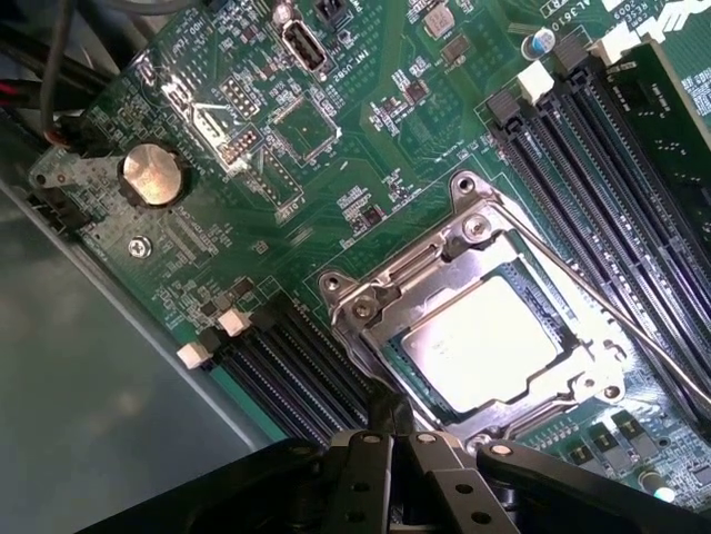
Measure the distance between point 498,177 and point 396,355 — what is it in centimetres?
7.1

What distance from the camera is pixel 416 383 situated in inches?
6.43

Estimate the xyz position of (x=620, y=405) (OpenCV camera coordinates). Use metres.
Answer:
(0.099, 0.050, 0.161)

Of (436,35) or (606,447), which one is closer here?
(436,35)

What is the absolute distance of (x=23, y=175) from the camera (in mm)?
153

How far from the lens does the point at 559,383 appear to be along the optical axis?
15.4cm

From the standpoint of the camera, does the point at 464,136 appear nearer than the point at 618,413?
Yes

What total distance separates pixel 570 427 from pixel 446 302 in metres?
0.07

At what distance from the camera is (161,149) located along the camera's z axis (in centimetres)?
14.1

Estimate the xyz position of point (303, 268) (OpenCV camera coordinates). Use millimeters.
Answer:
(-18, -1, 155)

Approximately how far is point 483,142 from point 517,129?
1.7 cm

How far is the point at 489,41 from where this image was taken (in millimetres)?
129

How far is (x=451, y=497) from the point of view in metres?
0.08

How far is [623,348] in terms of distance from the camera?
154 millimetres

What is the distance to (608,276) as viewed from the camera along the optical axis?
5.66 inches

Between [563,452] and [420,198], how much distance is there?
0.11m

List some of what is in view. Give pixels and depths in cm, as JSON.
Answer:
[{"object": "motherboard", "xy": [334, 211], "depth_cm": 14.8}, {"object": "cpu", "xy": [480, 336], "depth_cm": 14.9}]
